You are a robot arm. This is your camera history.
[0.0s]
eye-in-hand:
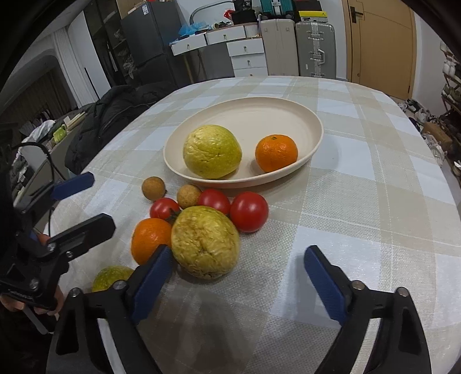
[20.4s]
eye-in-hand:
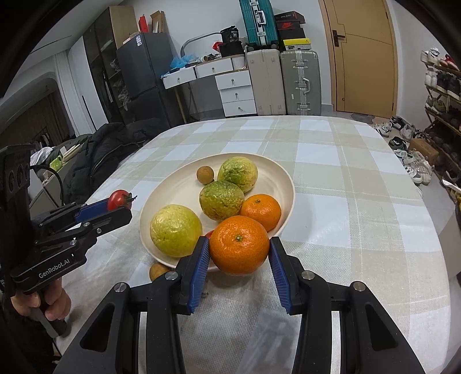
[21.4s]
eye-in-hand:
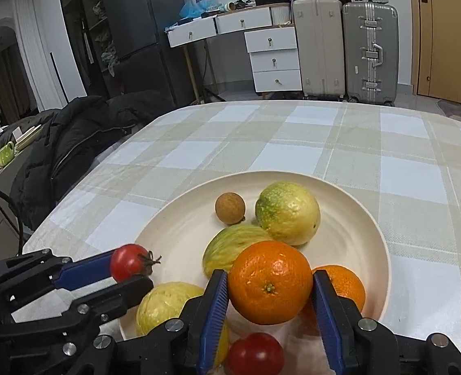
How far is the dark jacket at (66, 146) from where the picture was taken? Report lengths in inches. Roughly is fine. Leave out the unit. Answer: 26
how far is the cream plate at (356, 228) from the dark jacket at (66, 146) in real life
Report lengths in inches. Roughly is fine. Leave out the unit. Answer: 32
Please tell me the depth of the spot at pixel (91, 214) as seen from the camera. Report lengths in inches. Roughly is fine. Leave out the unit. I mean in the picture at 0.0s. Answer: 9
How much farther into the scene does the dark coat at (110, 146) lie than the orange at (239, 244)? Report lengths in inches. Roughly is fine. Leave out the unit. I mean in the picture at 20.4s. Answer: 22
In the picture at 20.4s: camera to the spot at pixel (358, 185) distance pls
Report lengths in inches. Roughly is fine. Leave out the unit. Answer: 9
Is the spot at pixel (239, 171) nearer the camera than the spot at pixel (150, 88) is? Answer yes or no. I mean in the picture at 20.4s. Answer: yes
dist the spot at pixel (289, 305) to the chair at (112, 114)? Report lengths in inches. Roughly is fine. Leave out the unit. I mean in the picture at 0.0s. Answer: 36
